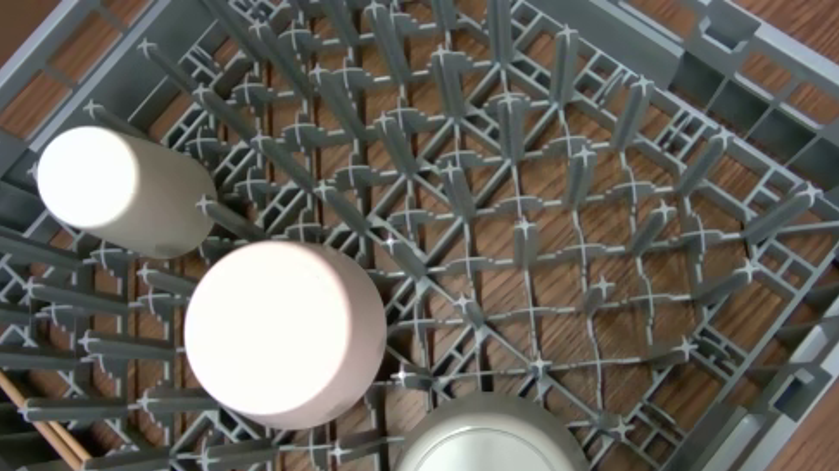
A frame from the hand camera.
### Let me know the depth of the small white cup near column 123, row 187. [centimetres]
Close to 31 cm.

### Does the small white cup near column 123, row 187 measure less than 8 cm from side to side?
yes

